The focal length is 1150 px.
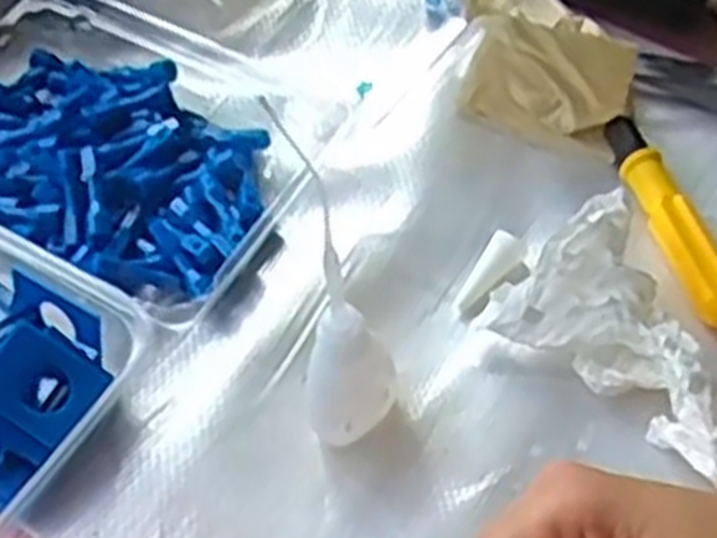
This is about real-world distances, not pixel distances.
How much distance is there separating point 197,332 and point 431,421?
0.099 meters

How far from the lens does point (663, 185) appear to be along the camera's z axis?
449 mm

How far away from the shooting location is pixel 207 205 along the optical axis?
464 millimetres

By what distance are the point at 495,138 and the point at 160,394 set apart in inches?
6.81

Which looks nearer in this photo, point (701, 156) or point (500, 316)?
point (500, 316)

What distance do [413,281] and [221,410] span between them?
0.293 feet

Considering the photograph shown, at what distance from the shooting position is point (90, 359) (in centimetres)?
42.3

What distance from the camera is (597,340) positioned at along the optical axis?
0.408 metres

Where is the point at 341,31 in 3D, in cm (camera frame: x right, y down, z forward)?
(-0.7, -10.8, 53.6)

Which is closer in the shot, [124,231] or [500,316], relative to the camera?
[500,316]

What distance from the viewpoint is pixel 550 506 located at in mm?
316

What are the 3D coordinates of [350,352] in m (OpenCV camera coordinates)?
(-0.002, 0.027, 0.370)

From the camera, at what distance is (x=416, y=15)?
53.1 centimetres

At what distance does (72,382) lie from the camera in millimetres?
414

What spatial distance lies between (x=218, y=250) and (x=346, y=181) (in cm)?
6.2

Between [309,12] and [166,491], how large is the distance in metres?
0.245

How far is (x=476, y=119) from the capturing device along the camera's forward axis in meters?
0.489

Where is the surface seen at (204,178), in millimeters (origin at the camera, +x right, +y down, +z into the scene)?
(-61, -36, 471)

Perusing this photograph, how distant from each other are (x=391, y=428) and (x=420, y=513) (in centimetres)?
3.6

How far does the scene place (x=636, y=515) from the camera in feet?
1.025
